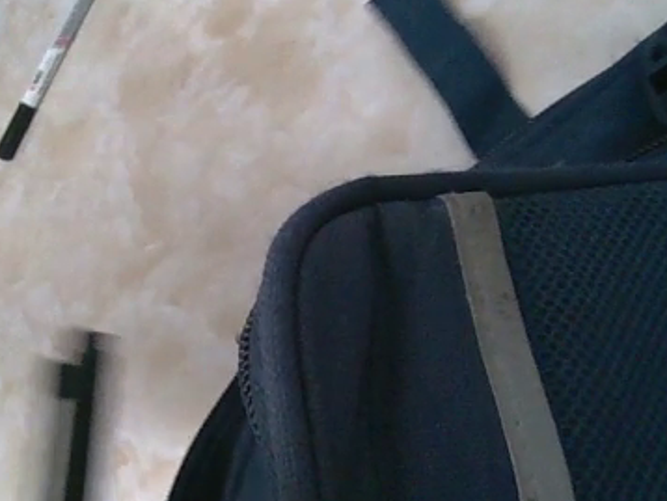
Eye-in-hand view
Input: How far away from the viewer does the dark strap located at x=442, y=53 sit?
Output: 30.1 centimeters
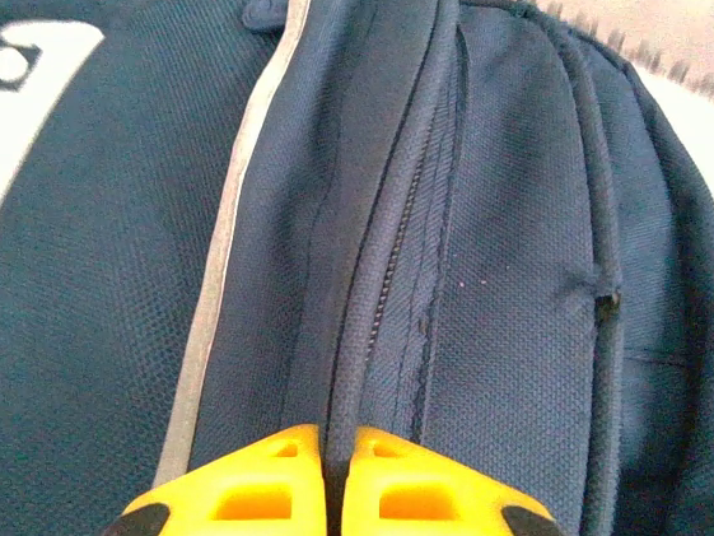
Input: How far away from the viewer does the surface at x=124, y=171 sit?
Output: 15.1 centimeters
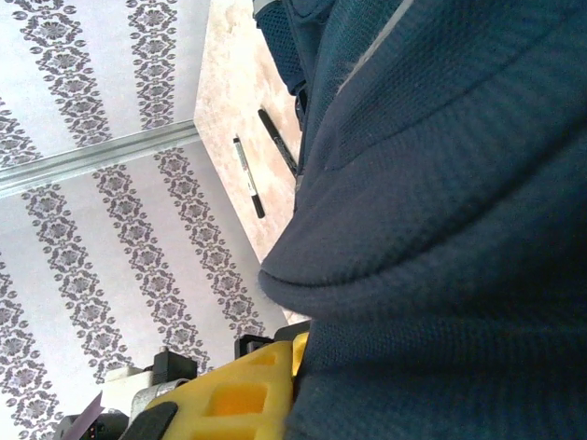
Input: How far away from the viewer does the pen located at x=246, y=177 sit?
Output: 64.1 centimeters
